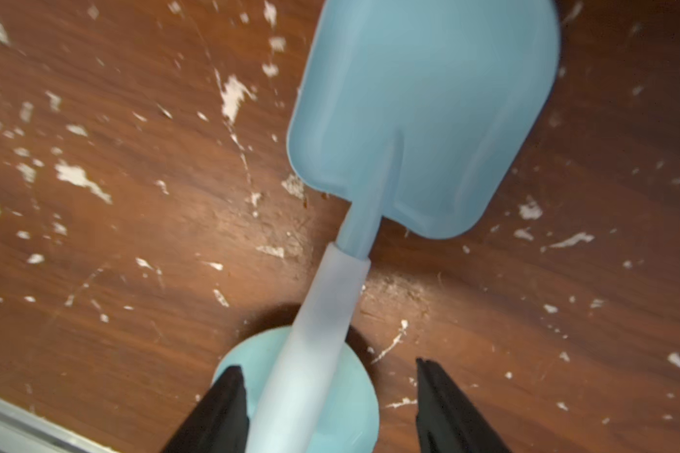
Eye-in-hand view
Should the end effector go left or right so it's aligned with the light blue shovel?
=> Right
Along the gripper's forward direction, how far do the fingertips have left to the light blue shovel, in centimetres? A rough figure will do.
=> 8 centimeters
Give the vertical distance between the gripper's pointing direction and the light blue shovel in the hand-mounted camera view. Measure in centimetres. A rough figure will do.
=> Up by 8 centimeters
